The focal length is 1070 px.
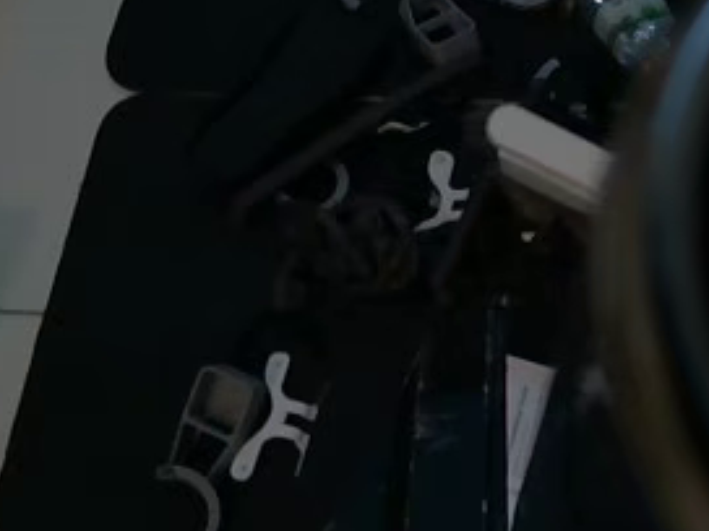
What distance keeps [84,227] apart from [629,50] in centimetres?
44.2

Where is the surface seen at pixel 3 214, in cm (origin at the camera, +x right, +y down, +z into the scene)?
(-26.9, -4.1, 86.5)

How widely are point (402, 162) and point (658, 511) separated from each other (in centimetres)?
74.2

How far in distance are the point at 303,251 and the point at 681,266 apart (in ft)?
2.252

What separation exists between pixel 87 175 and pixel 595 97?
40.6 centimetres

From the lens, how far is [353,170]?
80.9 centimetres

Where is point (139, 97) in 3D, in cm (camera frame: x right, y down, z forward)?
(-17.1, -13.8, 88.3)

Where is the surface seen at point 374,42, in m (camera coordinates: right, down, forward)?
(0.018, -0.178, 0.832)

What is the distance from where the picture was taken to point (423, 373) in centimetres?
10.2

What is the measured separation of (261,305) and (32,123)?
0.888 feet

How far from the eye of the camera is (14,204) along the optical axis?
2.845 feet

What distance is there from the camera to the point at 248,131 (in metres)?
0.812

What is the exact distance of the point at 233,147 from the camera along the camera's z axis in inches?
31.79

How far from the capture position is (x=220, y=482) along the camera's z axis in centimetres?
73.0

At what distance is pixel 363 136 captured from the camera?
80.8cm

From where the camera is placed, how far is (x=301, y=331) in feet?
2.504

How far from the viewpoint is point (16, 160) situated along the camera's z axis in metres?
0.885
